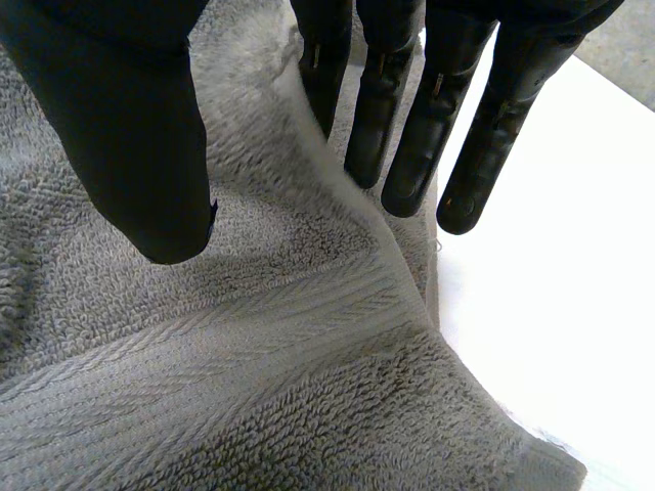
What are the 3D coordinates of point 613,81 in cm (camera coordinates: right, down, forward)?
(39.8, -22.1, 54.9)

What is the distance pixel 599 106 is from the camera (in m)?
0.45

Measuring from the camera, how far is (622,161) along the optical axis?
13.93 inches

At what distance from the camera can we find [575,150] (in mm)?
334

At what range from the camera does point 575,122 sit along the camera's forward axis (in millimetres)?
382

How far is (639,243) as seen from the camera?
26.2 centimetres

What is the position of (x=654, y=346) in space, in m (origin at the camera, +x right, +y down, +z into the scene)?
(0.164, 0.052, 0.199)

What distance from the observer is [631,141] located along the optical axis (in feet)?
1.31

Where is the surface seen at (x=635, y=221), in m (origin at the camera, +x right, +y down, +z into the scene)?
(0.220, -0.015, 0.282)

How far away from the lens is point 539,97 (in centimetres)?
39.8

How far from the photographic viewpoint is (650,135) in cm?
43.5

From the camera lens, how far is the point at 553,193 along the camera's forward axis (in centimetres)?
27.1
